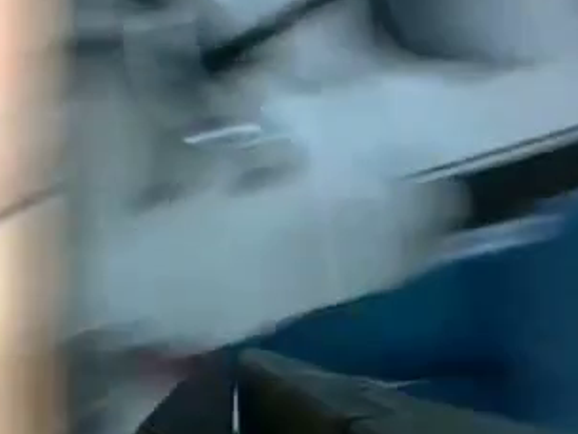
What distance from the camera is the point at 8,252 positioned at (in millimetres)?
352

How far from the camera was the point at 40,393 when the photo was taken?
0.334 metres

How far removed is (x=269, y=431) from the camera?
7.2 centimetres

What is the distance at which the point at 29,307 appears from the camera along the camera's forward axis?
13.86 inches

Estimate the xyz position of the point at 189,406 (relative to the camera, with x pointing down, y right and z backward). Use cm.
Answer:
(2.4, -1.3, -7.7)

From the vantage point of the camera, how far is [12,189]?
35.9 cm

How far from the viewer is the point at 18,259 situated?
0.356 meters

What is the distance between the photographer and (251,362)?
9.5cm

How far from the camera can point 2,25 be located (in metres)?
0.353

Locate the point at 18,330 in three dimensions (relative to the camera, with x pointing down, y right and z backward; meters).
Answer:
(0.067, -0.161, -0.341)

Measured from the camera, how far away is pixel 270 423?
72 millimetres
